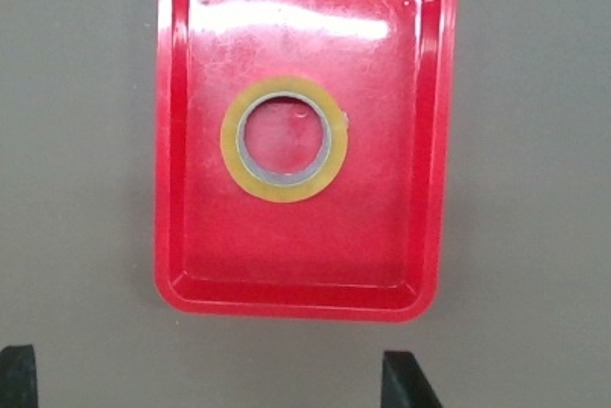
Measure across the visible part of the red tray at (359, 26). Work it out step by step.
True size: about 26.3 cm
Edge pixels: (157, 129), (446, 140)
Apparent size = sqrt((446 - 157)^2 + (140 - 129)^2) = 289 px
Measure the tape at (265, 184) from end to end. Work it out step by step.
True size: about 11.6 cm
Edge pixels: (221, 139), (347, 139)
Apparent size = 347 - 221 = 126 px
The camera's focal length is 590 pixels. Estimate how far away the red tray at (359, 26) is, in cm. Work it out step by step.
Depth = focal length * true size / apparent size = 590 * 26.3 / 289 = 53.7 cm
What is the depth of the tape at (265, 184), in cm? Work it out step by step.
Depth = focal length * true size / apparent size = 590 * 11.6 / 126 = 54.3 cm
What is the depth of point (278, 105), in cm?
56.0
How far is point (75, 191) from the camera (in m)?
0.58
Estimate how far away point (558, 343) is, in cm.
57.2
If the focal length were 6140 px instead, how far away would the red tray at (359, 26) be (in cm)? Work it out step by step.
Depth = focal length * true size / apparent size = 6140 * 26.3 / 289 = 558.8 cm
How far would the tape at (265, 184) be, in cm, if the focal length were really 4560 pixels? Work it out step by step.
Depth = focal length * true size / apparent size = 4560 * 11.6 / 126 = 419.8 cm
